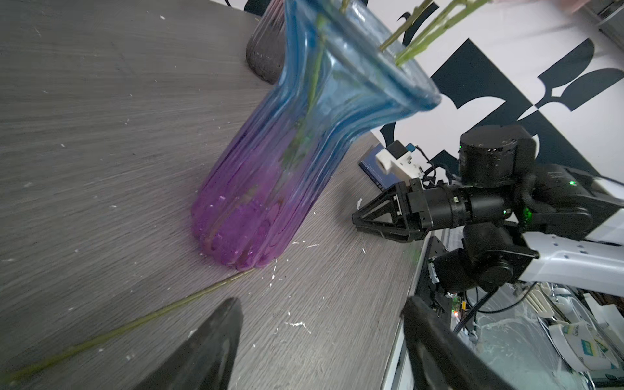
The along-axis distance from the fingertips to the vase at <270, 169> works out to 8.6 cm.
To face the vase at <270, 169> head-on, the hand should translate 3.4 cm to the left and 2.8 cm up.
